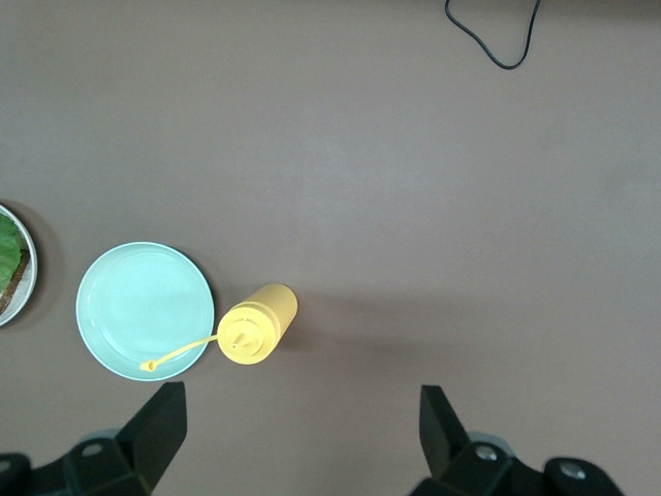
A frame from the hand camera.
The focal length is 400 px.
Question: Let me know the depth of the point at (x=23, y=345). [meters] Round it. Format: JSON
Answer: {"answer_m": 0.59}

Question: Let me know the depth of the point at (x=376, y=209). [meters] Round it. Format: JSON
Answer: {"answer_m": 0.56}

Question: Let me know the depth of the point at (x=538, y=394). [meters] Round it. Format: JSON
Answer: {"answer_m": 0.57}

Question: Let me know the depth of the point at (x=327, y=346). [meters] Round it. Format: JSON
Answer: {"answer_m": 0.58}

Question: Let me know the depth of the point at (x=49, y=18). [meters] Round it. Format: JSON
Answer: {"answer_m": 0.56}

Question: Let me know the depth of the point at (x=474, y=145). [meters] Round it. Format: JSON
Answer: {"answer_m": 0.55}

